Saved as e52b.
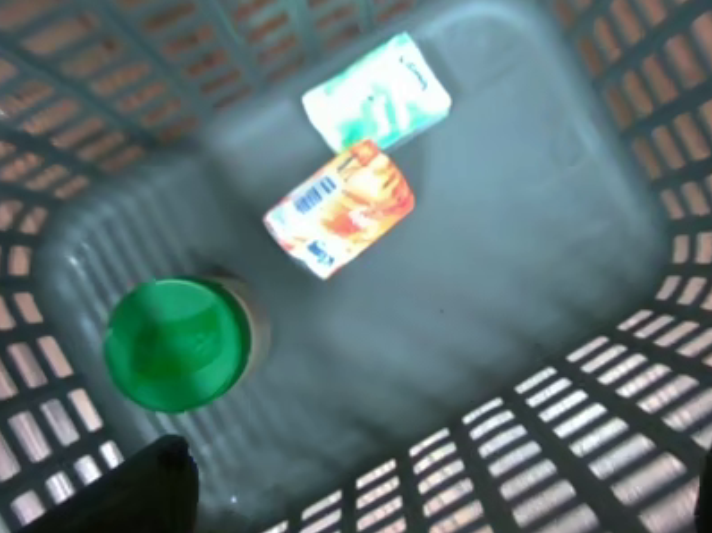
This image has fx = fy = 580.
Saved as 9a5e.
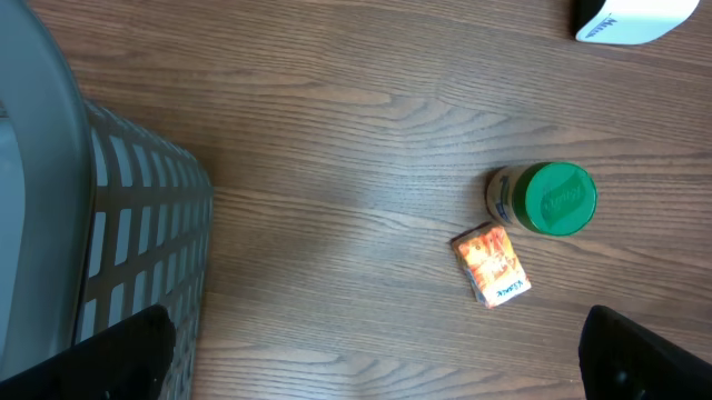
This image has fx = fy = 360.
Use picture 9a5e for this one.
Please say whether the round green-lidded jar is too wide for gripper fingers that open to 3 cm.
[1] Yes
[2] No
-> 1
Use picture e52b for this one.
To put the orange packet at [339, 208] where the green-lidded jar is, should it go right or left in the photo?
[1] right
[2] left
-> 2
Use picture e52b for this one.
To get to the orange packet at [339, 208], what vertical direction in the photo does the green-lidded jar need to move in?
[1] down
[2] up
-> 2
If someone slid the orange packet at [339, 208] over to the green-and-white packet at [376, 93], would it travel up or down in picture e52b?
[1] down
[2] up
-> 2
